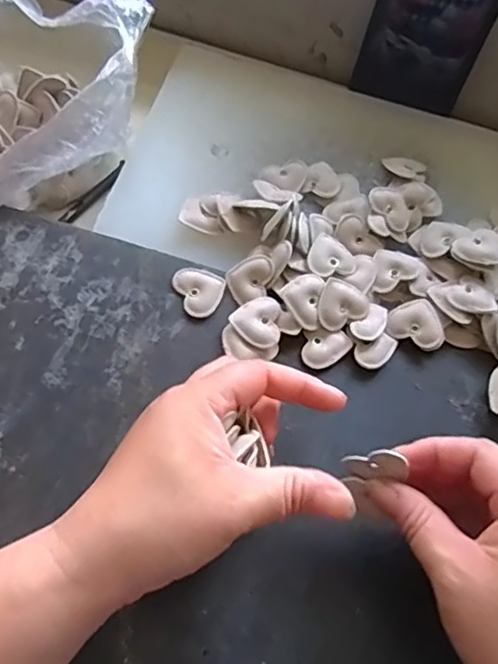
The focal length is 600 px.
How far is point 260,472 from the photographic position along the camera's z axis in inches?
10.25

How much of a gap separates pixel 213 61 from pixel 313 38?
0.092 metres

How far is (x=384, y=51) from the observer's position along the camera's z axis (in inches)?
18.37

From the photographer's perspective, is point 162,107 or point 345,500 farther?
point 162,107

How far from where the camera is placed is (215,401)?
0.879 feet

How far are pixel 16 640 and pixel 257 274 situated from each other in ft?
0.752

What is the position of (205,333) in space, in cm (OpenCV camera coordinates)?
(-2.7, 0.1, 36.7)

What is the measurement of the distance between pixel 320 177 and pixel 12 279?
21.5cm

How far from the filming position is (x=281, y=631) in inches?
11.84

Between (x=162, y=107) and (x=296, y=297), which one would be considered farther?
(x=162, y=107)

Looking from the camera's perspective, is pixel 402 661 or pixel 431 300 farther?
pixel 431 300

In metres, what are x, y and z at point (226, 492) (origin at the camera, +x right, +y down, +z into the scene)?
(-0.009, 0.065, 0.248)

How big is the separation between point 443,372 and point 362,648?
0.534 feet

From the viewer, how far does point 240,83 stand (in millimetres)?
457

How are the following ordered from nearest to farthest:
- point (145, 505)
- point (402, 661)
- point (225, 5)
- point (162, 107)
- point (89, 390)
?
point (145, 505) → point (402, 661) → point (89, 390) → point (162, 107) → point (225, 5)

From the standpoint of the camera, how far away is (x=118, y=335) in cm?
36.0

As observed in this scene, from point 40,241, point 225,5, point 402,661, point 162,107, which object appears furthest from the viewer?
point 225,5

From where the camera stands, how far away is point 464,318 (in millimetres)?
373

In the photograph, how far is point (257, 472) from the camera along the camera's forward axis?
0.852ft

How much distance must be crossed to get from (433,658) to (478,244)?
239mm

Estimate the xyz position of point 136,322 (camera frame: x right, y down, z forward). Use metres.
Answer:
(-0.068, -0.006, 0.365)

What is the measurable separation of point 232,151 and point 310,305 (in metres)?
0.143

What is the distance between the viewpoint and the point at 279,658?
295 millimetres
